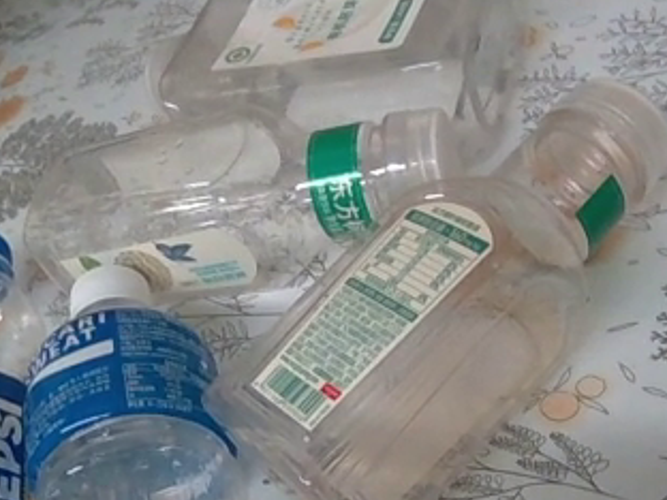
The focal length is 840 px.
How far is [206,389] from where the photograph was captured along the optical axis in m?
0.256

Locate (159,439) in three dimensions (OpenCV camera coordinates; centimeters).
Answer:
(-4.9, 5.3, 22.9)

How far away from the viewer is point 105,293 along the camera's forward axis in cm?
29.5

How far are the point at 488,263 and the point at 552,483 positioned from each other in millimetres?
68

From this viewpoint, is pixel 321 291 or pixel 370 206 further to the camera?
pixel 370 206

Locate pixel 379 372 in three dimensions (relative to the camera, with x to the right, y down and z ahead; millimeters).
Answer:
(12, 32, 213)

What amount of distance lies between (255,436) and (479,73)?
0.541ft

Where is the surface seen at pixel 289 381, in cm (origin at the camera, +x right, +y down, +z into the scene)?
(-1.2, 3.5, 22.0)

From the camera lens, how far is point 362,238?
249 millimetres

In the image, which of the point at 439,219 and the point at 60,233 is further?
the point at 60,233

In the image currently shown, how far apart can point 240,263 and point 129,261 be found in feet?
0.140

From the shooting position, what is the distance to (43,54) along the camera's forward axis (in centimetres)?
54.9

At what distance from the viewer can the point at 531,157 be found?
0.264 meters

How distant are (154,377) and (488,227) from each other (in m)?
0.105

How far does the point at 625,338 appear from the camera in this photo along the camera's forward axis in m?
0.259

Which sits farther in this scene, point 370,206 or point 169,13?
point 169,13

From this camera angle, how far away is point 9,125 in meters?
0.502

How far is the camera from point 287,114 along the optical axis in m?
0.329

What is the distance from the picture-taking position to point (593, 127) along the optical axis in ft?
0.856

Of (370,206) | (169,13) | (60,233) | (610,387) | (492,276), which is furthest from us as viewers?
(169,13)

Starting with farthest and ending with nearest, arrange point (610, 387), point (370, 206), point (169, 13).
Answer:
1. point (169, 13)
2. point (370, 206)
3. point (610, 387)

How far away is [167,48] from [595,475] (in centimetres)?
25.9

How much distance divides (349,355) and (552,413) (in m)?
0.073
